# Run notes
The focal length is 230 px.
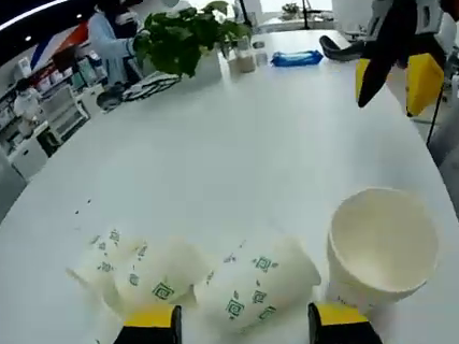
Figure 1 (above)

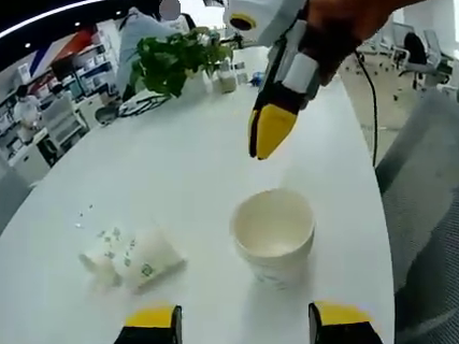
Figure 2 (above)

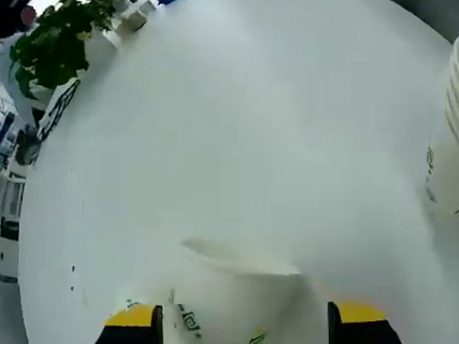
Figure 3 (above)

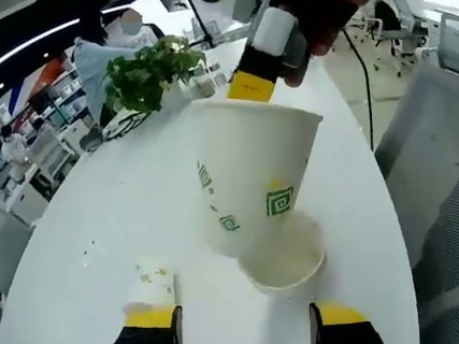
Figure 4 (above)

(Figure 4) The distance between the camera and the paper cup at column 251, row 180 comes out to 10.7cm.
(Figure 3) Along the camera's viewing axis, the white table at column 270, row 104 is 20.4cm out.
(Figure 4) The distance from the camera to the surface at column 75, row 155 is 249.5cm.
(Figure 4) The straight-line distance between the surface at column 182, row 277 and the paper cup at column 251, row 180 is 26.1cm.
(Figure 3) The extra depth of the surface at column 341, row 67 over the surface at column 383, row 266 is 7.1cm.
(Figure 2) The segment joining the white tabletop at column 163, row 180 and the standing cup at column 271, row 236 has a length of 32.5cm.
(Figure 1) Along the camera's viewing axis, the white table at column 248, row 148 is 36.8cm out.
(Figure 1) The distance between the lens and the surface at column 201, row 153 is 39.3cm.
